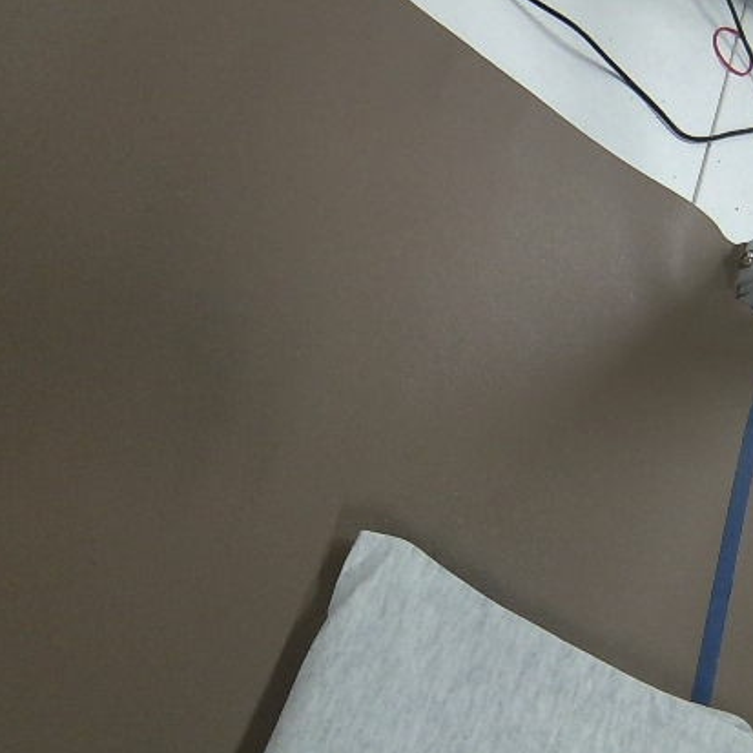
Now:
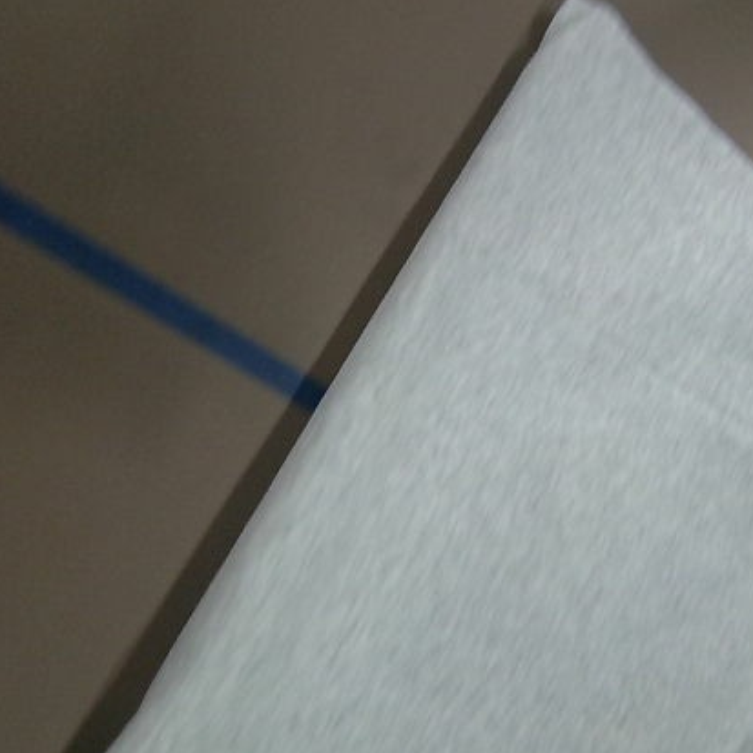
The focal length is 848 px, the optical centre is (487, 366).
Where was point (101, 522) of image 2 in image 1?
out of view
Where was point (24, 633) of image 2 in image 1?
out of view
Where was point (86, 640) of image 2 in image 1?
out of view
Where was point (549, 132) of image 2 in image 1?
[340, 750]
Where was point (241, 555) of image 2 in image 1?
out of view
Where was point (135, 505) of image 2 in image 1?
out of view
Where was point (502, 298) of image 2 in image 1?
out of view
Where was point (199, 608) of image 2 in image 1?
out of view
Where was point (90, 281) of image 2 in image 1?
out of view
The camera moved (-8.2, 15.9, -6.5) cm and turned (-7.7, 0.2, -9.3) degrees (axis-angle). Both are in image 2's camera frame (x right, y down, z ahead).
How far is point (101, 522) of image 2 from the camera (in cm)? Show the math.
In image 1: out of view, so can't triangulate
Depth by eye ≈ 23.1 cm
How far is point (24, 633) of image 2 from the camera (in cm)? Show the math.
In image 1: out of view, so can't triangulate
Depth by eye ≈ 21.8 cm
